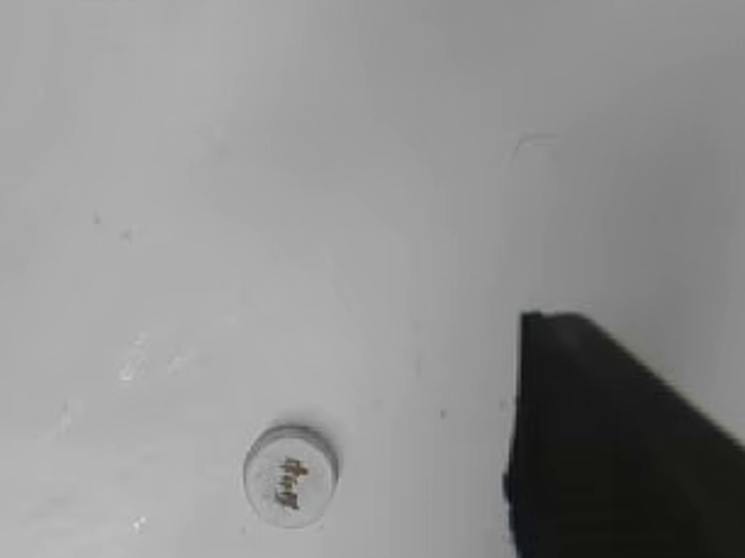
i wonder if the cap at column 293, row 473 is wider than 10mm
Yes.
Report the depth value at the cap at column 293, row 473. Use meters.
0.387m.
